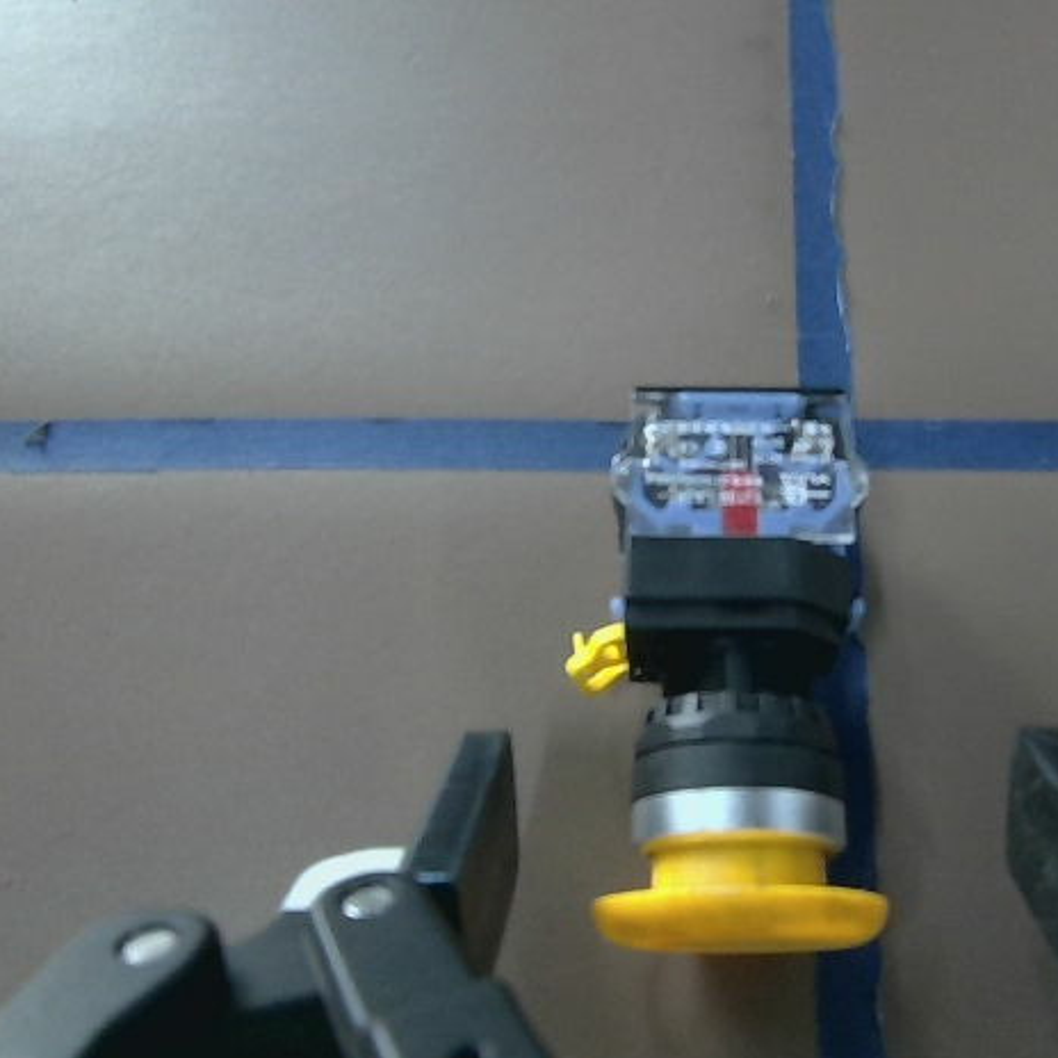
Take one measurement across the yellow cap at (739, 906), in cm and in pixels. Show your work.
Actual span ≈ 1.4 cm
Endpoints: (739, 831), (739, 951)
Span in the image = 951 − 831 = 120 px
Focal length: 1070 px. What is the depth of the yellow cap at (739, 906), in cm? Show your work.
Depth = focal length × actual span / span in the image = 1070 × 1.4 / 120 = 12.5 cm
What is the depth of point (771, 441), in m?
0.15
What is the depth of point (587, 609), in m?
0.17
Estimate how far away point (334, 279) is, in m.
0.20
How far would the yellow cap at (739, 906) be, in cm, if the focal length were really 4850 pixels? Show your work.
Depth = focal length × actual span / span in the image = 4850 × 1.4 / 120 = 56.6 cm
